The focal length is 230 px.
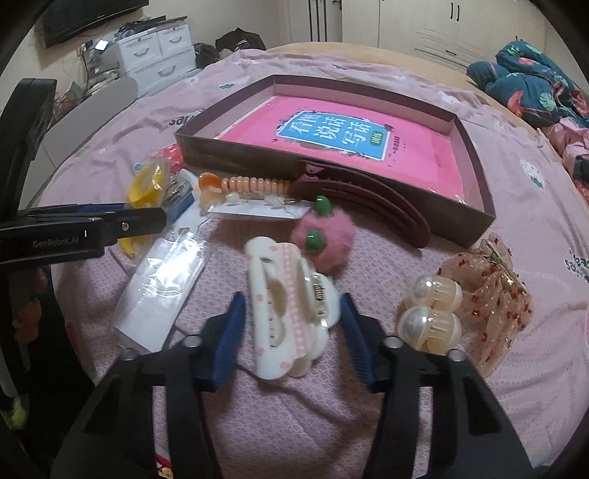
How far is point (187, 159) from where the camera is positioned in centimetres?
21.1

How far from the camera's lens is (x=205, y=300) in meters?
0.128

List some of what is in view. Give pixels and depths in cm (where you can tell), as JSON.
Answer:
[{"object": "dark red clip", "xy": [369, 198], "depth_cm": 14.6}, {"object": "orange coil hair tie", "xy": [250, 185]}, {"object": "pink book", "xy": [341, 144], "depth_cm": 22.4}, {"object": "flat clear packet", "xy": [157, 292]}, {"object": "pearl clip", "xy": [431, 309], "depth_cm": 9.9}, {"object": "pink fuzzy strawberry clip", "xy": [324, 239], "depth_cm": 11.9}]

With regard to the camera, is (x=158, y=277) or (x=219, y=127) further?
(x=219, y=127)

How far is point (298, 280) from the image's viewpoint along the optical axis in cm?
10.8

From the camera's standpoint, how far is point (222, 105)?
24.2 cm

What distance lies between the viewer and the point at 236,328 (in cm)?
9.8

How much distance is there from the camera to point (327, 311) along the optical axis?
4.35 inches

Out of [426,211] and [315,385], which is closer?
[315,385]

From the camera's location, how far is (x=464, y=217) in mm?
127

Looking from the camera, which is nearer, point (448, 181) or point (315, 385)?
point (315, 385)

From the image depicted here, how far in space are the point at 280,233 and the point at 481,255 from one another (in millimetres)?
138

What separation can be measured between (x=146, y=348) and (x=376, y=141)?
0.280 meters

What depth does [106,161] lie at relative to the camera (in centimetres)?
24.5

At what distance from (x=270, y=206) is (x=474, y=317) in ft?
0.475

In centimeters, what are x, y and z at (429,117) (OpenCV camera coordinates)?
(20.3, -18.4, 25.1)

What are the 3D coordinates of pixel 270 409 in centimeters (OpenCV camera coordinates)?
(-1.1, 8.7, 9.4)

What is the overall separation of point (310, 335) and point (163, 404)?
0.334 ft
